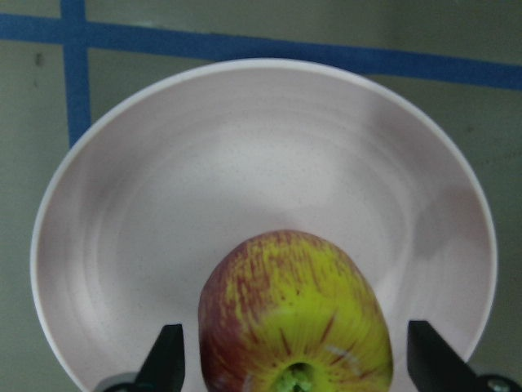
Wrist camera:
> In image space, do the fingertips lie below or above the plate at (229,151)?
below
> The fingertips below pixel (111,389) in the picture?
no
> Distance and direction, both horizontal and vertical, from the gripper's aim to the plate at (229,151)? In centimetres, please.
3 left; 8 up
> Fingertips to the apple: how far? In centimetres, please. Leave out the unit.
5
